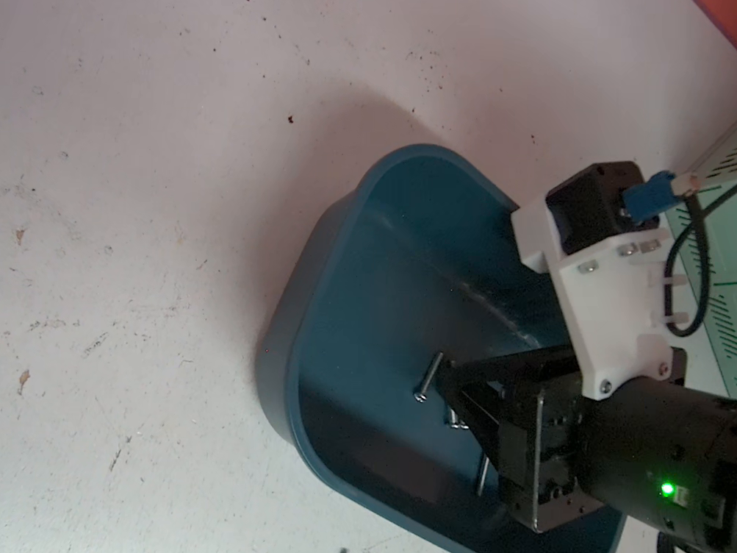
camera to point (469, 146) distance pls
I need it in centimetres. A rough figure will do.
37 centimetres
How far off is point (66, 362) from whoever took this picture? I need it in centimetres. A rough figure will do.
20 centimetres
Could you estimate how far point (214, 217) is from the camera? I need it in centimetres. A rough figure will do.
26 centimetres
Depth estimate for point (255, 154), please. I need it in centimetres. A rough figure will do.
27 centimetres
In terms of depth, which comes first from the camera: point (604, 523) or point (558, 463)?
point (558, 463)
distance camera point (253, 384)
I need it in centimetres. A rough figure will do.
26 centimetres
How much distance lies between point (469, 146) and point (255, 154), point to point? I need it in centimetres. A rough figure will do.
16 centimetres
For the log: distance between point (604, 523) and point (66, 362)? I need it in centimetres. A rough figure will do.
32 centimetres
